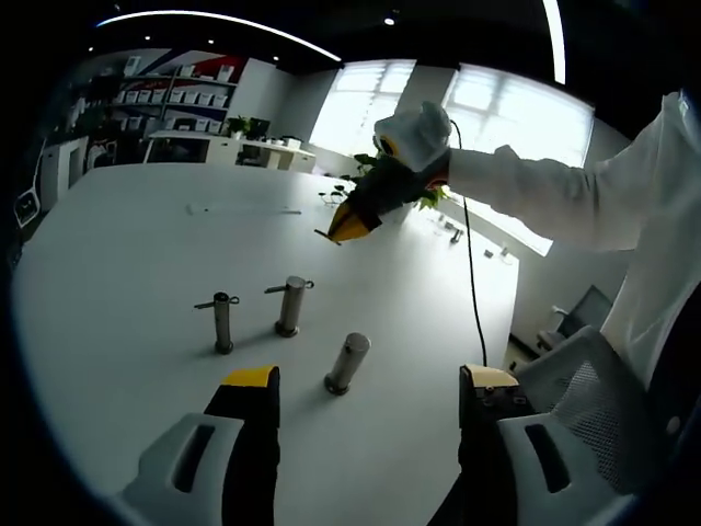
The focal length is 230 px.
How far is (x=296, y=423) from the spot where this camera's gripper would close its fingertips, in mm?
98

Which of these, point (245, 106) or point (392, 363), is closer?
point (392, 363)

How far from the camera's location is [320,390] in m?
0.190

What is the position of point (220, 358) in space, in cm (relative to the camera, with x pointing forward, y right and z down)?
(17.1, -13.3, 8.4)

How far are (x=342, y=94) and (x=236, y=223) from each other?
413.1cm

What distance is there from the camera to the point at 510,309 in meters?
0.551

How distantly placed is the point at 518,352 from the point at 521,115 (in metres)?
2.485

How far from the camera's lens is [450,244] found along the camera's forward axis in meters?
0.945

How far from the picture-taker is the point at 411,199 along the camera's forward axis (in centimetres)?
26.3

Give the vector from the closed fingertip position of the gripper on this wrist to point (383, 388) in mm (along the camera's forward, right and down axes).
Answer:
(102, 16, 67)

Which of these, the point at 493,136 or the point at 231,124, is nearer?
the point at 493,136

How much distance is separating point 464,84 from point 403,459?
324.5 centimetres

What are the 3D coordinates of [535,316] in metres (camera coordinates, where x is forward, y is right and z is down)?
(1.860, 1.729, 0.495)

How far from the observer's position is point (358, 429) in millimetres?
167

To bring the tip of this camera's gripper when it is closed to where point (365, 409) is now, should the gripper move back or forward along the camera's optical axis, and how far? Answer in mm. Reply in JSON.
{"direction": "forward", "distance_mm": 73}

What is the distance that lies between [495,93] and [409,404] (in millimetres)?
3028

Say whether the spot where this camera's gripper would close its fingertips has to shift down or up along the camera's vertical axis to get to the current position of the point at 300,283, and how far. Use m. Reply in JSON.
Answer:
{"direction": "up", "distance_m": 0.044}

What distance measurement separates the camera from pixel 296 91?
3987 mm

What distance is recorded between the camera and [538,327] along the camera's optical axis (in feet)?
6.018

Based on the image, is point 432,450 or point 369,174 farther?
point 369,174

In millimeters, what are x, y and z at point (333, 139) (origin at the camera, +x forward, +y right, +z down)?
(3505, -536, -2176)

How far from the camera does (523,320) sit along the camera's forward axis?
1950 mm

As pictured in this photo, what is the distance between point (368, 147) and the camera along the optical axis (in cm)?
308.8

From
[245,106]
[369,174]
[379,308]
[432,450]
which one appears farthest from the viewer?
[245,106]

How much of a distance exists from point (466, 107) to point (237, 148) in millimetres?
2802

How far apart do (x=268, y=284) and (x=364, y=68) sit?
4342 mm

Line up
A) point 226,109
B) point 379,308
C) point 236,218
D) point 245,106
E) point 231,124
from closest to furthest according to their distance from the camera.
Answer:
1. point 379,308
2. point 236,218
3. point 231,124
4. point 226,109
5. point 245,106
